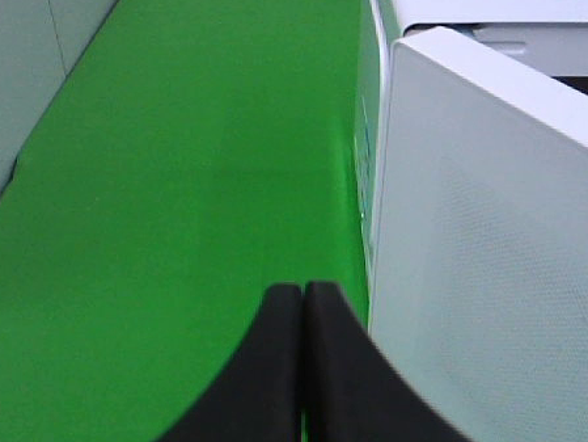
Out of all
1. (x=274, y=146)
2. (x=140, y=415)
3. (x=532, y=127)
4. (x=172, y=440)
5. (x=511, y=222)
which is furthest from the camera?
(x=274, y=146)

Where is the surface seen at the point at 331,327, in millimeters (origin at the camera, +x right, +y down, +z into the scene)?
(6, 16, 100)

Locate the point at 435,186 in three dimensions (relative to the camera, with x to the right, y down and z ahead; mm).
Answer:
(72, -17, 329)

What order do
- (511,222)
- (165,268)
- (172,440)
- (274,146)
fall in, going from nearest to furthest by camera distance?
(172,440) → (511,222) → (165,268) → (274,146)

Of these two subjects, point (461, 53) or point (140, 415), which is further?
point (140, 415)

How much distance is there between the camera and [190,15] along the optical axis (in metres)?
1.034

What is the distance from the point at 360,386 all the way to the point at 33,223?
1.963 feet

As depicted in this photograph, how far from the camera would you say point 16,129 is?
0.709m

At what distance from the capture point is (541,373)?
314 millimetres

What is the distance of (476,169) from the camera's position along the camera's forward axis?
0.976 ft

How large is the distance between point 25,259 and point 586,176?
19.34 inches

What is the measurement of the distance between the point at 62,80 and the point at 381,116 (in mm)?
616

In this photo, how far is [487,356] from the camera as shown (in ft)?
1.140

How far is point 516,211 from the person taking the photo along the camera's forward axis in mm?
287

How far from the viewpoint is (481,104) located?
0.907 ft

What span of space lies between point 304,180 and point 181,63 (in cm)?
32.5

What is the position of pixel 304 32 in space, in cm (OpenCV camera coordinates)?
(1.6, -29.3, 98.2)

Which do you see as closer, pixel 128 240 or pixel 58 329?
pixel 58 329

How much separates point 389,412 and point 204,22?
1.001m

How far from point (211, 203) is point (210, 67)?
30.9cm

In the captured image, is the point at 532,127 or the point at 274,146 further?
the point at 274,146

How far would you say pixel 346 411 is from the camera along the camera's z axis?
0.259 feet

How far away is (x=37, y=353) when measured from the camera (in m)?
0.504
